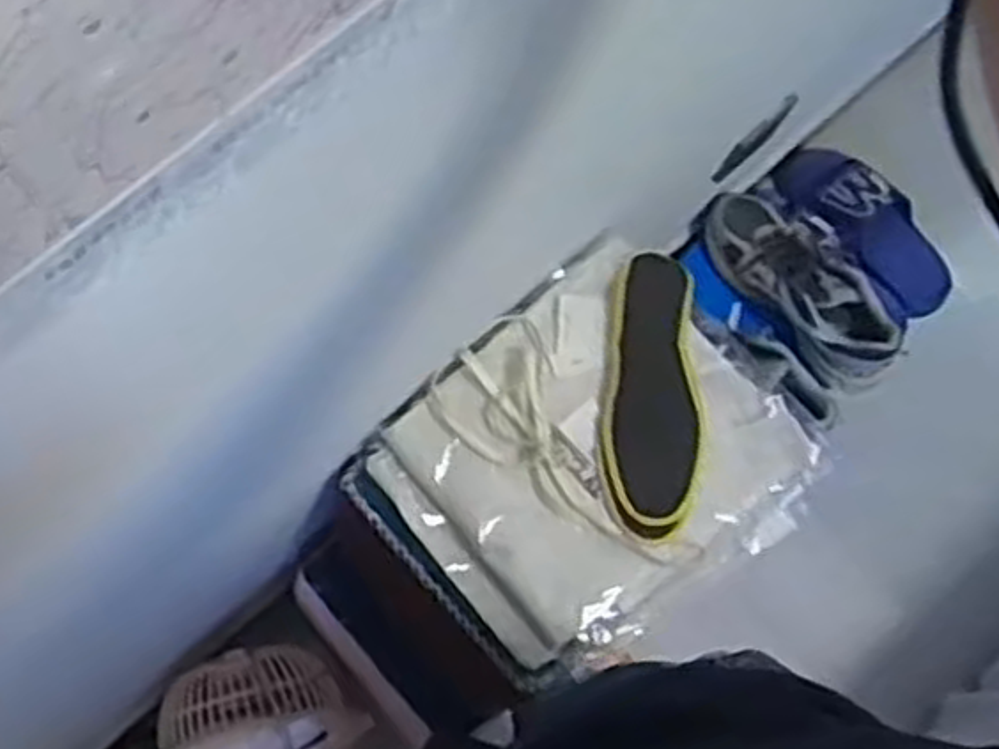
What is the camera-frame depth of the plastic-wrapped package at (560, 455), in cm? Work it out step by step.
Edge pixels: (486, 626), (780, 393)
True span parallel to the image plane ≈ 31.8 cm
Span in pixels = √((780 − 486)² + (626 − 393)²) = 375 px
Focal length ≈ 1170 px
Distance from the camera = focal length × true span ÷ span in pixels = 1170 × 31.8 ÷ 375 = 99.2 cm
